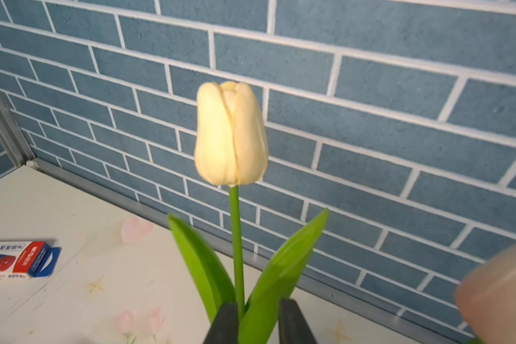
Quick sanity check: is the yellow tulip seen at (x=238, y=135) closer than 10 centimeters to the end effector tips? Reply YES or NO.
YES
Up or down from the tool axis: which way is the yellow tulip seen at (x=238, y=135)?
up
